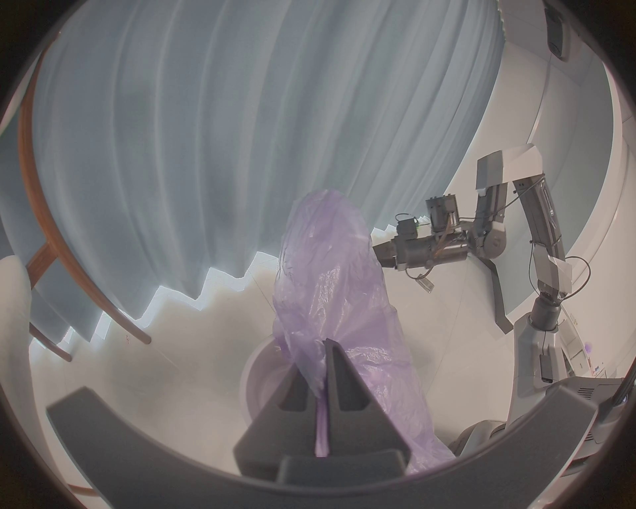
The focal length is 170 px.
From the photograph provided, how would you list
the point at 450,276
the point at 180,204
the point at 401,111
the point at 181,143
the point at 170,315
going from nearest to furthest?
the point at 181,143 → the point at 180,204 → the point at 170,315 → the point at 401,111 → the point at 450,276

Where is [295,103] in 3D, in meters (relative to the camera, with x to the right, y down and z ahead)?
(-0.055, -0.378, 0.341)

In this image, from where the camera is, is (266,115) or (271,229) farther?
(271,229)

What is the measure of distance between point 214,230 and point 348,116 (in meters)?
0.540

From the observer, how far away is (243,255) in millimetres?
509

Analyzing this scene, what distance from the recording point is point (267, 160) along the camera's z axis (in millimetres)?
427

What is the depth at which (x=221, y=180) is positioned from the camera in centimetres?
32.7

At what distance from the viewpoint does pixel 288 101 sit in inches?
13.37

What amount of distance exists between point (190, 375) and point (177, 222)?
374 millimetres

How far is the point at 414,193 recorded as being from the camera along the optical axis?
3.595 feet

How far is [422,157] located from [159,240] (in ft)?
4.026

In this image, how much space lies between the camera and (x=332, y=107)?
0.343 m

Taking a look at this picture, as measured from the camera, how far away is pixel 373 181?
0.712m

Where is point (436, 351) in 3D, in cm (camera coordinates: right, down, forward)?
(49.5, 40.6, 57.3)

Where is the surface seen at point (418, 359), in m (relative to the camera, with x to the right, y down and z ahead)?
(0.379, 0.397, 0.529)

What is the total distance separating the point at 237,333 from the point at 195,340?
0.122 metres

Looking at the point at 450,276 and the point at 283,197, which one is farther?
the point at 450,276

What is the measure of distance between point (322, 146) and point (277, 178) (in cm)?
15.7

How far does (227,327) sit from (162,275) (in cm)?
23.3

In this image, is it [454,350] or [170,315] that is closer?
[170,315]

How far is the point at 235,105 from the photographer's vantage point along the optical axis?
9.34 inches

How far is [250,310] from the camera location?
0.519m

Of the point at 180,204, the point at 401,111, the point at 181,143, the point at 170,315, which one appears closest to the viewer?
the point at 181,143
